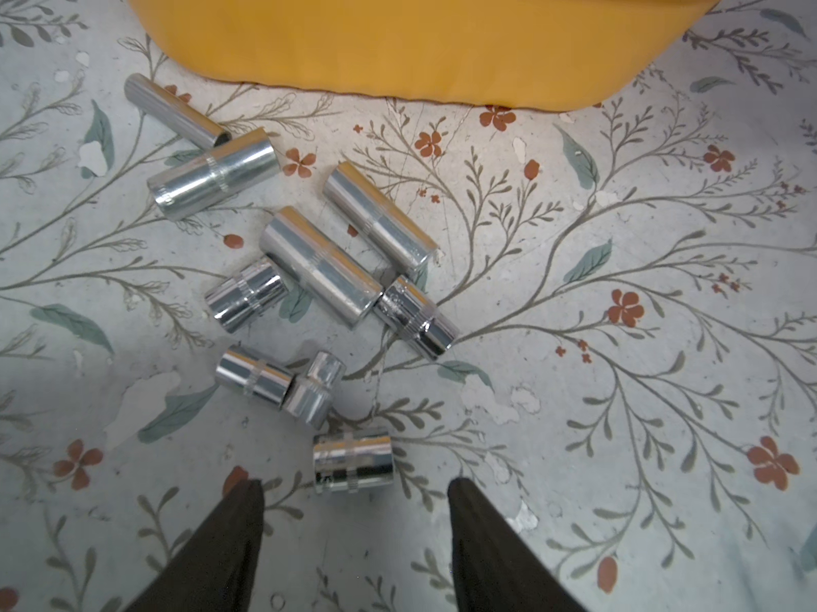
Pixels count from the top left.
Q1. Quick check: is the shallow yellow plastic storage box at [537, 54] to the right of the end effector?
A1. Yep.

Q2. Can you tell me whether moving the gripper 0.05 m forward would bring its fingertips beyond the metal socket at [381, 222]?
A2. Nope.

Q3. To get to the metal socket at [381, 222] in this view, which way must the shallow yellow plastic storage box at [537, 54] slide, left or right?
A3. Left.

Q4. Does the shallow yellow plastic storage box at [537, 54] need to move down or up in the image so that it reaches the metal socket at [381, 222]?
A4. Down.

